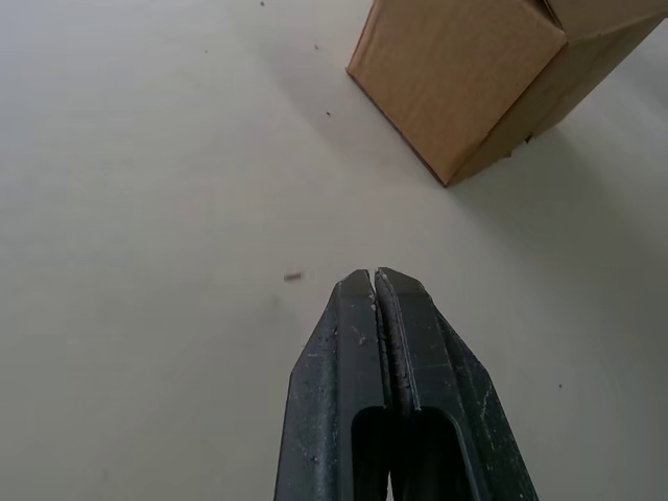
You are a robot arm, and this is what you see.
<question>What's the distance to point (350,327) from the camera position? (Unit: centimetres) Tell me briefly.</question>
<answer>The camera sees point (350,327) at a depth of 7 cm.</answer>
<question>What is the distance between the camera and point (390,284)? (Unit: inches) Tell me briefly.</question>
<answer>The z-distance from the camera to point (390,284) is 3 in.</answer>
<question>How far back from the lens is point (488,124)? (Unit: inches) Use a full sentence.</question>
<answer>From where the picture was taken, point (488,124) is about 6 in away.</answer>
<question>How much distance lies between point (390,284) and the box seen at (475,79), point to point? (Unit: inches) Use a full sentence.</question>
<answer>In the real scene, point (390,284) and the box seen at (475,79) are separated by 4 in, point to point.</answer>
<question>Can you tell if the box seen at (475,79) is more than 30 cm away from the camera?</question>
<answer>no</answer>
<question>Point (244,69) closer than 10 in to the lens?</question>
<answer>yes</answer>
